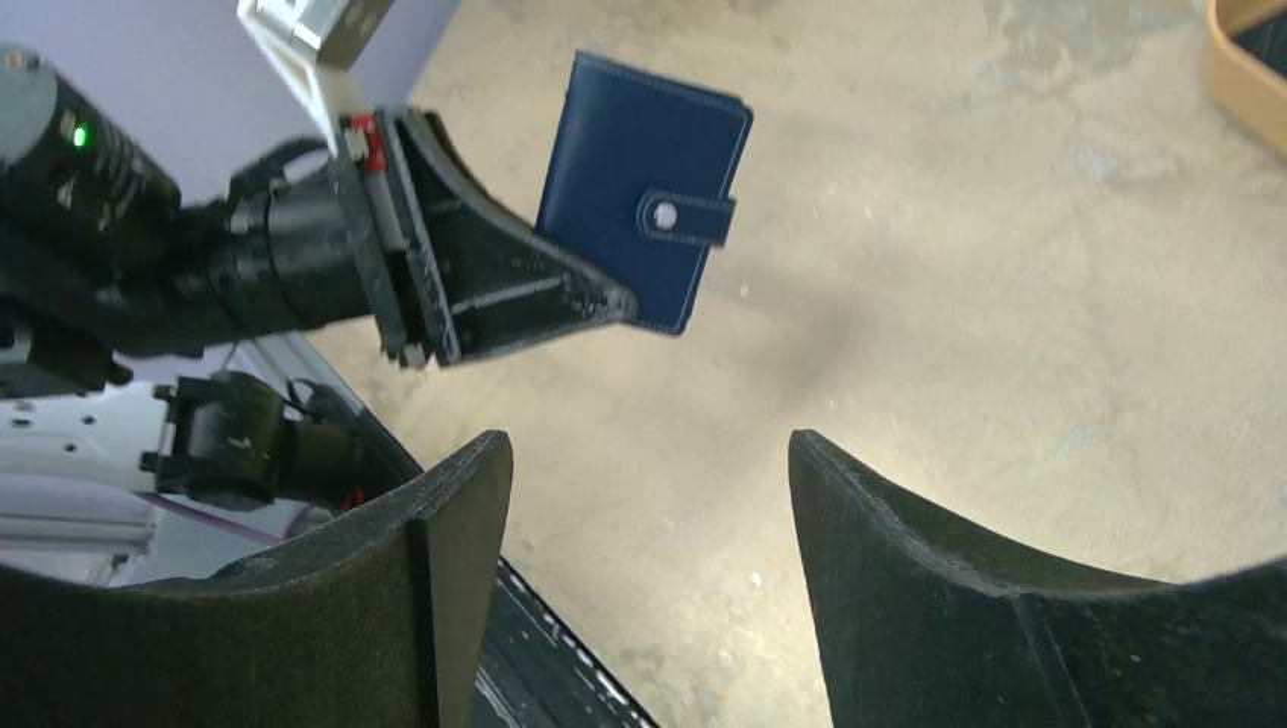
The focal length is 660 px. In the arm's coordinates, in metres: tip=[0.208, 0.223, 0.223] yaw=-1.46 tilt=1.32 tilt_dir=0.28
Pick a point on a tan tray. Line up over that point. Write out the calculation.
Tan tray: pixel (1245, 84)
Spot straight below the gripper: (893, 539)
Error right in the image ~ 0.166 m
Error up in the image ~ 0.159 m
Image right, in the arm's axes = (cos(yaw), sin(yaw)) = (cos(-1.46), sin(-1.46)) = (0.111, -0.994)
Image up, in the arm's axes = (-sin(yaw), cos(yaw)) = (0.994, 0.111)
Move = error right * image right + error up * image up = 0.166 * (0.111, -0.994) + 0.159 * (0.994, 0.111) = (0.176, -0.147) m
Target = tip + move = (0.208, 0.223) + (0.176, -0.147) = (0.384, 0.076) m
Length of the move = sqrt(0.176**2 + (-0.147)**2) = 0.229 m
Lined up before the move (within 0.02 m)? 0.229 >= 0.02, so no
